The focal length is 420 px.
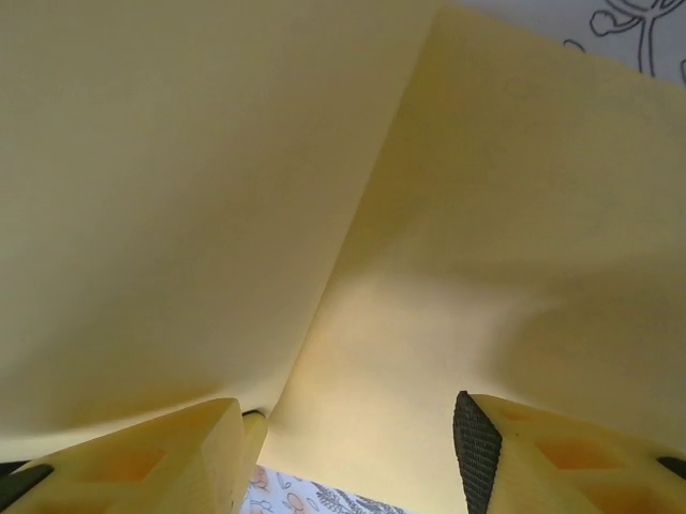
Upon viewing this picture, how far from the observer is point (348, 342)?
13.1 cm

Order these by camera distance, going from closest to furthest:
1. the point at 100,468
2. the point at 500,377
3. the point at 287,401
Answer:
the point at 100,468
the point at 500,377
the point at 287,401

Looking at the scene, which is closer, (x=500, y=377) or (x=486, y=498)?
(x=486, y=498)

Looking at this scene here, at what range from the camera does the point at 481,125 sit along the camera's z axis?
0.089m

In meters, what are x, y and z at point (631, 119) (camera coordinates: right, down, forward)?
(0.050, -0.024, 0.073)

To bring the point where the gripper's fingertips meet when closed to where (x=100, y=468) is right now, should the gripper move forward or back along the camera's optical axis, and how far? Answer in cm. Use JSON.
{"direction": "back", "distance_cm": 2.9}

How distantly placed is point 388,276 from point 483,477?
2.12 inches

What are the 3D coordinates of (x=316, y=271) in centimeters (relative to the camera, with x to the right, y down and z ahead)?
(-0.9, 0.4, 12.5)

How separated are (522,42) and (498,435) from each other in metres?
0.073

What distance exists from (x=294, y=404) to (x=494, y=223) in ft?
0.344

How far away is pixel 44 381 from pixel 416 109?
0.311 ft

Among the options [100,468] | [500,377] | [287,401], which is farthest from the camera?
[287,401]

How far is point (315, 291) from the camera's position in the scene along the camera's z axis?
13.1 cm

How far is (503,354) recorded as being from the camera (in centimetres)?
10.0

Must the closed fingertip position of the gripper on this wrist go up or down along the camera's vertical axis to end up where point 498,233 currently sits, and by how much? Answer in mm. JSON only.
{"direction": "up", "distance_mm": 41}

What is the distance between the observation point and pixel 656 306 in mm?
78

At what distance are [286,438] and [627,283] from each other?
13.5cm

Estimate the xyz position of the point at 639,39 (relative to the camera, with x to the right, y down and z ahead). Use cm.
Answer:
(4.9, -3.7, 7.0)

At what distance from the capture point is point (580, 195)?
81 mm

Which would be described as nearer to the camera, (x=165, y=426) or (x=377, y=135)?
(x=165, y=426)

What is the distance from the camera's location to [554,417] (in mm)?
77

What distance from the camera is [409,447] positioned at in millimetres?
126

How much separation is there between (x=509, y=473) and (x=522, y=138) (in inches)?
2.46

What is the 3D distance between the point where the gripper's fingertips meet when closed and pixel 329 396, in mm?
53

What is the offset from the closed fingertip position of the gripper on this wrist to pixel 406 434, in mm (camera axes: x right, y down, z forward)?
(17, 18, 32)

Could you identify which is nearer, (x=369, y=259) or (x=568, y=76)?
(x=568, y=76)

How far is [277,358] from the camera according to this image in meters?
0.138
